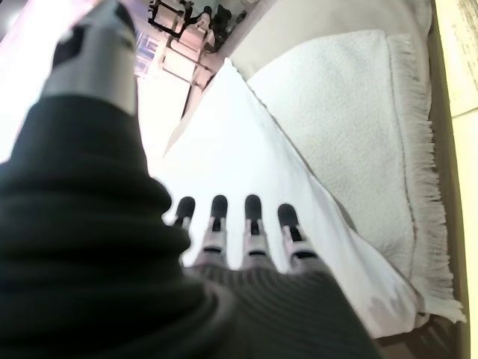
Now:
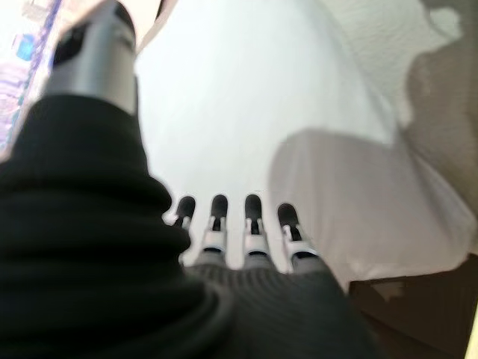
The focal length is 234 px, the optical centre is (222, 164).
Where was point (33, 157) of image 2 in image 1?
on the gripper
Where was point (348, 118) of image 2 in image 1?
[304, 208]
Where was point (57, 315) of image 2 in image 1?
on the gripper
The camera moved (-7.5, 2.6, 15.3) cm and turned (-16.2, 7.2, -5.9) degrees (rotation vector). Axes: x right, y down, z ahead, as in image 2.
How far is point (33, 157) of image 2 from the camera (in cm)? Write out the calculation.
Match in image 1: it moves with the camera, so can't triangulate
Depth: about 5.5 cm
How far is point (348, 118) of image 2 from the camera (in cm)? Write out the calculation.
Match in image 1: (304, 208)
Lens distortion: small
Without the rotation = (304, 208) rotated by (16.2, -7.2, 5.9) degrees = (270, 147)
Shift in x = 270 - 348 = -78 px
Pixels from centre = 270 - 222 = 48 px
Depth = (focal length * move right - pixels from centre * move ahead) / shift = (234 * (-7.5) - 48 * 15.3) / (-78) = (-1755 - 734.4) / (-78) = -2489.4 / (-78) = 31.9 cm
